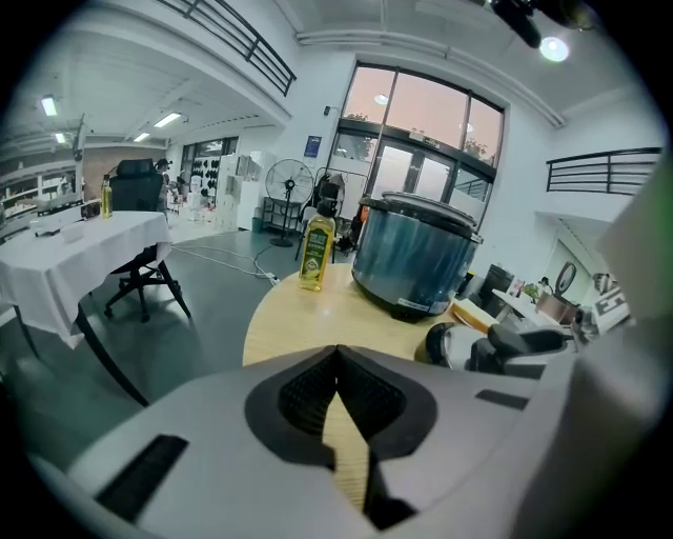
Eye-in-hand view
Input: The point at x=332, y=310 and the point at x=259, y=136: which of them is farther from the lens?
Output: The point at x=259, y=136
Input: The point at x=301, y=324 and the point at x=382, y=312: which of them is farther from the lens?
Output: The point at x=382, y=312
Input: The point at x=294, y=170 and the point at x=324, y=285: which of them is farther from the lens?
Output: The point at x=294, y=170
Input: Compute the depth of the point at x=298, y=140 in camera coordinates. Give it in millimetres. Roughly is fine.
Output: 2744 millimeters
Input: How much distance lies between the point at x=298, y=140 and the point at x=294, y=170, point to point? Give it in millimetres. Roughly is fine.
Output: 1006 millimeters
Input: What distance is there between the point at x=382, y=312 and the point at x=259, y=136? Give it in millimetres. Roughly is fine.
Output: 4476 millimeters
